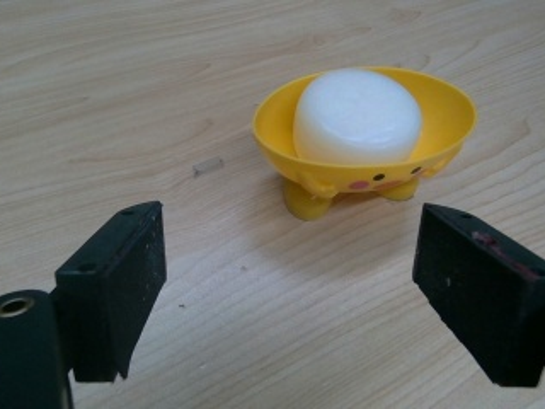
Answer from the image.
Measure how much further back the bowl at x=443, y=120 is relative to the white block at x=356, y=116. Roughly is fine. about 34 mm
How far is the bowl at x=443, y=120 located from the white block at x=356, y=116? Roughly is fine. about 67 mm
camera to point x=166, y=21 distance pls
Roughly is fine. about 331 mm
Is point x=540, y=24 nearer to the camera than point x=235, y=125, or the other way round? point x=235, y=125
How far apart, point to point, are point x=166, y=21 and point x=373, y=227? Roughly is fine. about 262 mm
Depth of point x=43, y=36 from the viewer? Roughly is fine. about 301 mm
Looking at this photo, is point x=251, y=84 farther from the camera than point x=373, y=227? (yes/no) yes
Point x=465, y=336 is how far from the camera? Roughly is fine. about 82 mm
